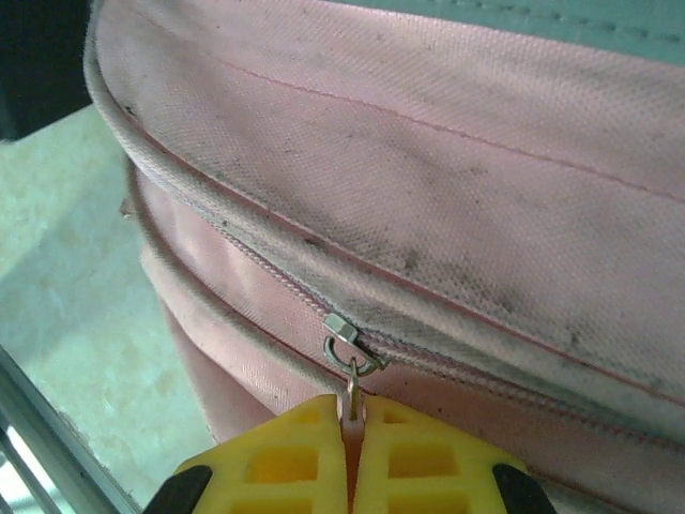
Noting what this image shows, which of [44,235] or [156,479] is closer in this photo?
[156,479]

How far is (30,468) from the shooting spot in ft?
0.904

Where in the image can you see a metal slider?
(346, 336)

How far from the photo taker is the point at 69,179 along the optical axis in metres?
0.313

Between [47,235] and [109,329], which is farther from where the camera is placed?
[47,235]

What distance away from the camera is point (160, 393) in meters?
0.240

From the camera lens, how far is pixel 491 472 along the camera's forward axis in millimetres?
62

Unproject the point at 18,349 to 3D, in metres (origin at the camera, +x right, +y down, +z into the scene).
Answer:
(-0.234, 0.064, 0.301)

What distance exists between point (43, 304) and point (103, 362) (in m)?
0.080

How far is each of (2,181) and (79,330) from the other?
0.176m

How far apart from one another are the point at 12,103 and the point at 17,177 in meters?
0.284

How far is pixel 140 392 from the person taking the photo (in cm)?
24.6

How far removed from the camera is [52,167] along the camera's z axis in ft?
1.064

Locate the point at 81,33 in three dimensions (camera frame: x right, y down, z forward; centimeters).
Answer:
(-7.7, -6.7, 12.3)

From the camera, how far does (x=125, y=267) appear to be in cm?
27.0

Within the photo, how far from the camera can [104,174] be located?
29.7 centimetres

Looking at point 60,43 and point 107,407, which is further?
point 107,407
